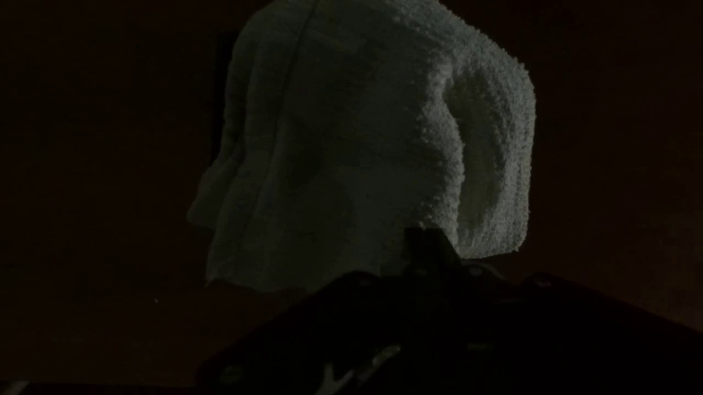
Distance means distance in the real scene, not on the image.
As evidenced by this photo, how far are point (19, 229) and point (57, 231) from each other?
31mm

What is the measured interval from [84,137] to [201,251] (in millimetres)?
132

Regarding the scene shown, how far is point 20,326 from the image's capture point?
0.395 m

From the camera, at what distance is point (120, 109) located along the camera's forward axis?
311 mm

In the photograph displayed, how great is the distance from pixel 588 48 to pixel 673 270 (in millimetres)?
259

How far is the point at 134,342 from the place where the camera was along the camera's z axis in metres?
0.412

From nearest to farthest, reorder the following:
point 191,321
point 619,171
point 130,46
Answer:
point 130,46 → point 619,171 → point 191,321

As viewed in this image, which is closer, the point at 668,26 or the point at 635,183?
the point at 668,26

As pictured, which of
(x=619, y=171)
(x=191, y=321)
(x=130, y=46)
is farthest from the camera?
(x=191, y=321)

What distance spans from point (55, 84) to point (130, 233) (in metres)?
0.132

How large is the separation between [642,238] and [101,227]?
0.504 m

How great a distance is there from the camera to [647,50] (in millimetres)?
313

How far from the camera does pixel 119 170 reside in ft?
1.089

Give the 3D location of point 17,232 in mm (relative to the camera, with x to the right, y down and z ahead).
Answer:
(-292, 29, 351)

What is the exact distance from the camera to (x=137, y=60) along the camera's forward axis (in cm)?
29.6

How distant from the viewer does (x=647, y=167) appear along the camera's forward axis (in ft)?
1.176

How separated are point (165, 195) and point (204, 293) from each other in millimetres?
107

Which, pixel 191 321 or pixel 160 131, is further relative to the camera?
pixel 191 321

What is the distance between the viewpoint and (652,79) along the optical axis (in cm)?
32.3

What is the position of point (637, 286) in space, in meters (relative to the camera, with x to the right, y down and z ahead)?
(0.295, 0.090, 0.419)

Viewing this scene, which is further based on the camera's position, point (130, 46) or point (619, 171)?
point (619, 171)

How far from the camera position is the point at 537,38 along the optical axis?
0.305 meters

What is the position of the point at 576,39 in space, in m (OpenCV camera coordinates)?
(0.170, -0.122, 0.307)
